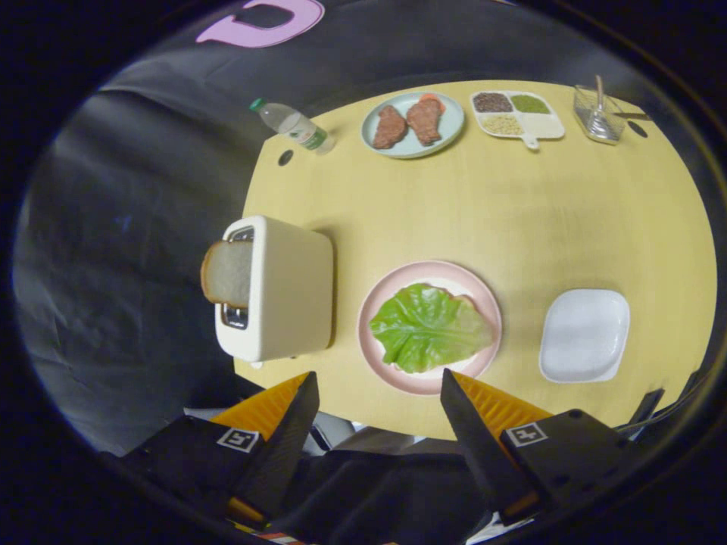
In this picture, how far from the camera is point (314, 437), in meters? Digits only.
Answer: 0.755
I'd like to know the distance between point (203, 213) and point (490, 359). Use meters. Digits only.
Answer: 0.974
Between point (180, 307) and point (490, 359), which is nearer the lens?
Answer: point (490, 359)
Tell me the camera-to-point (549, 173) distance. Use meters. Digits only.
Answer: 0.280
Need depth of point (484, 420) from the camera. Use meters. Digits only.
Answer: 0.079
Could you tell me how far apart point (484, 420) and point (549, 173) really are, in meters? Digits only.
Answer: 0.403
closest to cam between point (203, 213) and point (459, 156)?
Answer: point (459, 156)
